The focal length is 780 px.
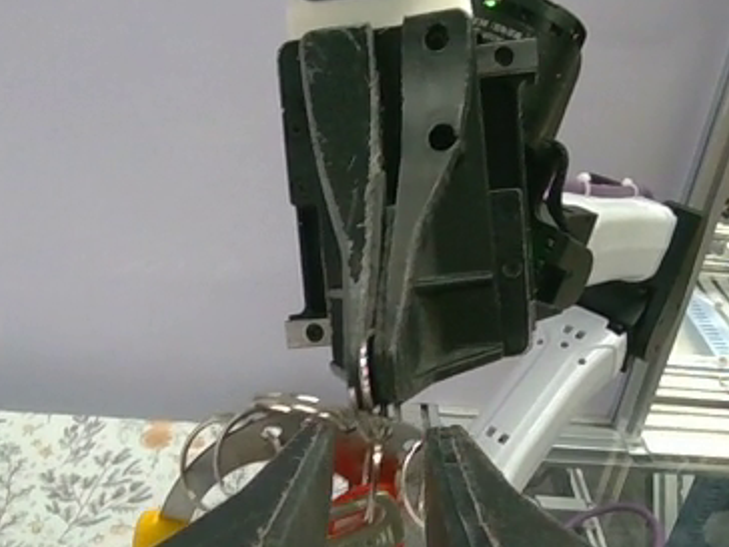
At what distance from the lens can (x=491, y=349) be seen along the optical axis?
22.6cm

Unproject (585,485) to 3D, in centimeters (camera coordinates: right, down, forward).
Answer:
(24.0, 23.0, 81.9)

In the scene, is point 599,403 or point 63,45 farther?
point 599,403

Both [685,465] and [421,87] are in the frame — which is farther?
[685,465]

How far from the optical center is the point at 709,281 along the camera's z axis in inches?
46.81

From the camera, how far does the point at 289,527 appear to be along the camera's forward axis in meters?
0.09

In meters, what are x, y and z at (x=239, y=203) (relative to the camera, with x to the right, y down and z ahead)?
(-0.116, -0.064, 0.740)

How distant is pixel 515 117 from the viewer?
24.5cm

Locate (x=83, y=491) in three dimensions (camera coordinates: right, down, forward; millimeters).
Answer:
(-252, 196, 689)

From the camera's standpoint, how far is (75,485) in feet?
2.28

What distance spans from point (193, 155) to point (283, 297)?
0.535ft

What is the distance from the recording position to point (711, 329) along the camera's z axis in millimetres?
1054

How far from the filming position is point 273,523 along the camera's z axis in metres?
0.09

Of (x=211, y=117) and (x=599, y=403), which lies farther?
(x=599, y=403)

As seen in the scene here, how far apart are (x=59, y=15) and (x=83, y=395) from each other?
0.39 m

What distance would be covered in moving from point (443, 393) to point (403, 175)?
658 mm

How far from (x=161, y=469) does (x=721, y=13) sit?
63.4cm

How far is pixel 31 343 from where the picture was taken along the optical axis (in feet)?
2.64

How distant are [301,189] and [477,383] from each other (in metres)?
0.62

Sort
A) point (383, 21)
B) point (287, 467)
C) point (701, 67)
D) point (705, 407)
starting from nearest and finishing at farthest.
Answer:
point (287, 467)
point (383, 21)
point (701, 67)
point (705, 407)

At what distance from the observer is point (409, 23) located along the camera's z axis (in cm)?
22.6

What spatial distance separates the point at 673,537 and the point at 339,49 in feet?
2.67

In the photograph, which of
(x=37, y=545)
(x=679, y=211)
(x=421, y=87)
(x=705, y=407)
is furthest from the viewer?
(x=705, y=407)
